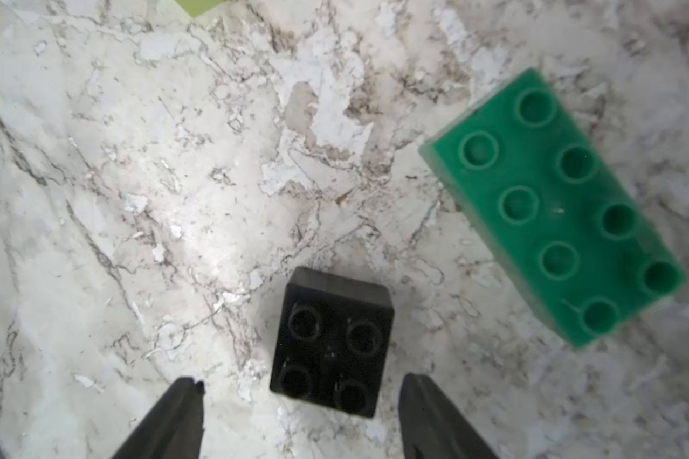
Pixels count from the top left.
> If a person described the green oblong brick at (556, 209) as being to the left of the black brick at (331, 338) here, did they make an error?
yes
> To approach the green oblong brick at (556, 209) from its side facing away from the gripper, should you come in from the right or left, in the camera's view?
right
